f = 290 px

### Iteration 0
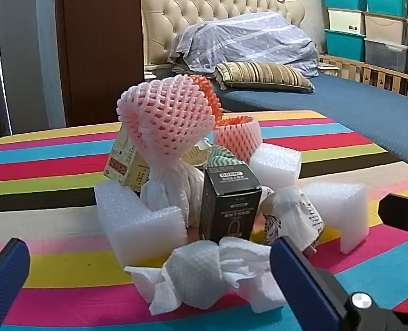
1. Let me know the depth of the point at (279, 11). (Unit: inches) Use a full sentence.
The distance between the lens and the point at (279, 11) is 106.5 in.

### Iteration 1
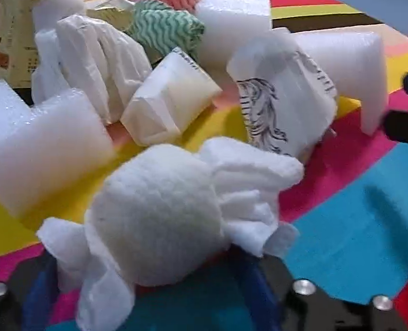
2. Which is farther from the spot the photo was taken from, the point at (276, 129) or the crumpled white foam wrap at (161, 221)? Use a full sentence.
Of the two, the point at (276, 129) and the crumpled white foam wrap at (161, 221), the farther is the point at (276, 129).
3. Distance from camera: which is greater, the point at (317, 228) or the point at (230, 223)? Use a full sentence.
Between the point at (317, 228) and the point at (230, 223), the one lying at greater depth is the point at (317, 228).
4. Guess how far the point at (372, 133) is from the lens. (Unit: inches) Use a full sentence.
In camera coordinates, the point at (372, 133) has a depth of 7.4 in.

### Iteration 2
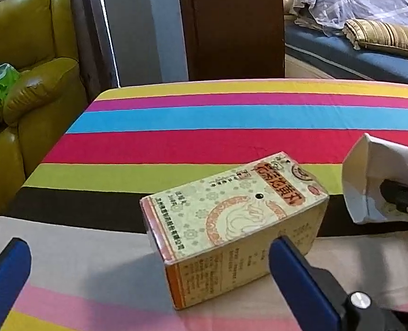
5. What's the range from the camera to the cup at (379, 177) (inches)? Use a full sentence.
From the viewpoint of this photo, the cup at (379, 177) is 7.0 in away.
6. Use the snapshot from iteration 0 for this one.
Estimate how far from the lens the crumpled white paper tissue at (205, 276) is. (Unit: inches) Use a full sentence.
The image puts the crumpled white paper tissue at (205, 276) at a depth of 7.5 in.
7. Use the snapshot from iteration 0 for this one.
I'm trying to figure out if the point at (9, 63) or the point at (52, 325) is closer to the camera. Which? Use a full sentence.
Comparing how far the point at (9, 63) and the point at (52, 325) are from the camera, the nearer is the point at (52, 325).
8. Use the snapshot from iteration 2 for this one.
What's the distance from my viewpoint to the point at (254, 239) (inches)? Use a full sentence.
Relative to the camera, the point at (254, 239) sits at a depth of 5.7 in.
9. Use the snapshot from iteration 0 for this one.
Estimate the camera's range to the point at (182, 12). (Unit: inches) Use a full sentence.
As far as I can tell, the point at (182, 12) is 81.7 in from the camera.
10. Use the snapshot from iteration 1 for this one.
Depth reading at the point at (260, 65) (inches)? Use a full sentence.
The point at (260, 65) appears at a camera distance of 6.0 in.
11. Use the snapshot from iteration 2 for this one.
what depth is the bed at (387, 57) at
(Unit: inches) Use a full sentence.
The bed at (387, 57) has a depth from the camera of 42.5 in.
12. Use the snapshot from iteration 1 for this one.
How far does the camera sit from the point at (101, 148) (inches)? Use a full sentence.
The camera's distance to the point at (101, 148) comes out to 6.1 in.
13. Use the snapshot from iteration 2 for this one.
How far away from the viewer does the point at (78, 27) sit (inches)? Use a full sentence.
Measured from the camera, the point at (78, 27) is 55.3 in away.
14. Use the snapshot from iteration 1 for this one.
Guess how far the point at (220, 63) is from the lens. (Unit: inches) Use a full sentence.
The point at (220, 63) lies at roughly 9.2 in from the camera.
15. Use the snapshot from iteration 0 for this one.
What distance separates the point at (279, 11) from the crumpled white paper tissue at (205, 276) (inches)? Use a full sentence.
The distance of the point at (279, 11) from the crumpled white paper tissue at (205, 276) is about 123.9 in.
